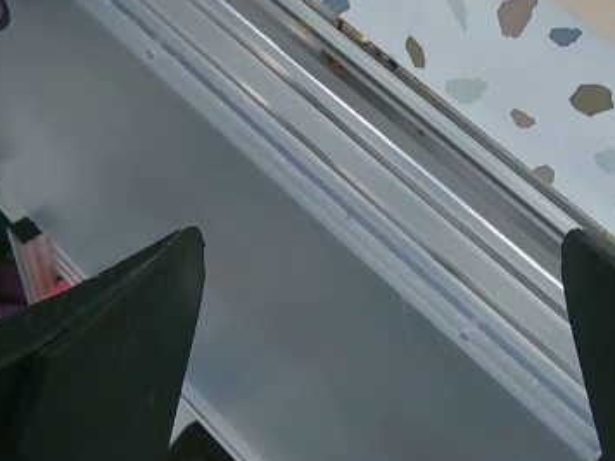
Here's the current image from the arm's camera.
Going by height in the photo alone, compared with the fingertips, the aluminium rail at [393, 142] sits higher.
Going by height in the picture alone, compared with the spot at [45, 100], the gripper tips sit lower.
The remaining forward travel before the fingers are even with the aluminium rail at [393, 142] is 124 millimetres.
